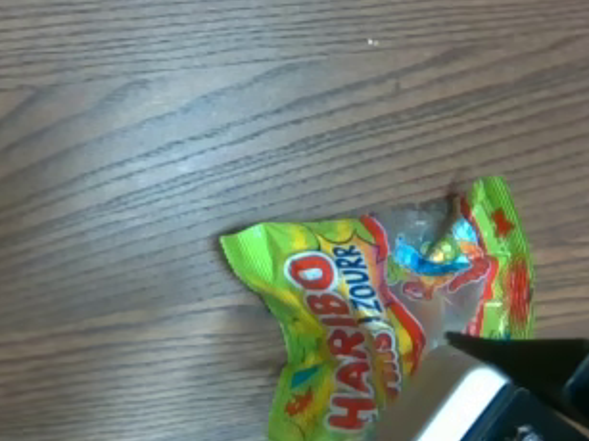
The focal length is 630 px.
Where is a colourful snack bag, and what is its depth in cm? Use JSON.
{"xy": [384, 278], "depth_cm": 31.6}
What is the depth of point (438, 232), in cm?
34.9
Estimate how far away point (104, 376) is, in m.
0.33
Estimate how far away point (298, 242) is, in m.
0.30
